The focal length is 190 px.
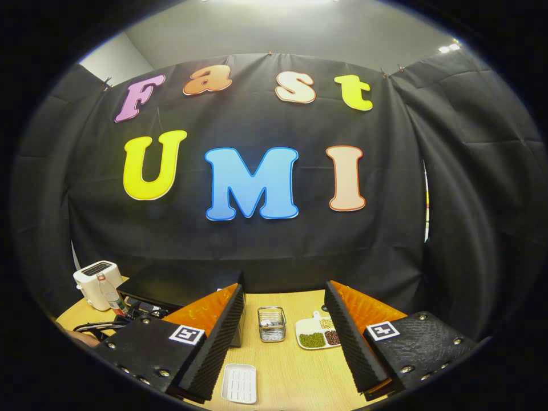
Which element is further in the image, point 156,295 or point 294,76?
point 294,76

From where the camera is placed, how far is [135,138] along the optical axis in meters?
0.562

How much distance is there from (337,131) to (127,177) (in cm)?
89.5

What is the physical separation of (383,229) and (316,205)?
33.6 cm

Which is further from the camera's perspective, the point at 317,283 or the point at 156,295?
the point at 317,283

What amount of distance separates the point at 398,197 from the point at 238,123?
0.739m

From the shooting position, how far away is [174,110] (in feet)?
1.901

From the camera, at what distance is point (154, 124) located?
573mm

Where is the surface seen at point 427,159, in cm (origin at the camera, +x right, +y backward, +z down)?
(66.8, -55.9, -23.5)

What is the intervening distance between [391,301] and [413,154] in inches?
30.43

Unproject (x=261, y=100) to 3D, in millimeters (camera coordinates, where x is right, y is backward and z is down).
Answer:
(-55, -625, -481)

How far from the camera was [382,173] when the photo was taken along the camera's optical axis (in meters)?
0.676

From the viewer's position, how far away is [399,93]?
0.615m

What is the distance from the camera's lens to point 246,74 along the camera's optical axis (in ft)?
2.001

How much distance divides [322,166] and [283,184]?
6.56 inches

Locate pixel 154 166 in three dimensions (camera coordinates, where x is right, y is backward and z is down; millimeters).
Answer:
(-463, -585, -175)

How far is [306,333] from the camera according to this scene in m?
0.392

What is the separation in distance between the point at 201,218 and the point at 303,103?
2.170 feet

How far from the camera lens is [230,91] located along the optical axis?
1.990 feet

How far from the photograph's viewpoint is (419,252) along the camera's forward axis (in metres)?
0.603

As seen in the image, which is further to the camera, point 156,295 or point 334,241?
point 334,241
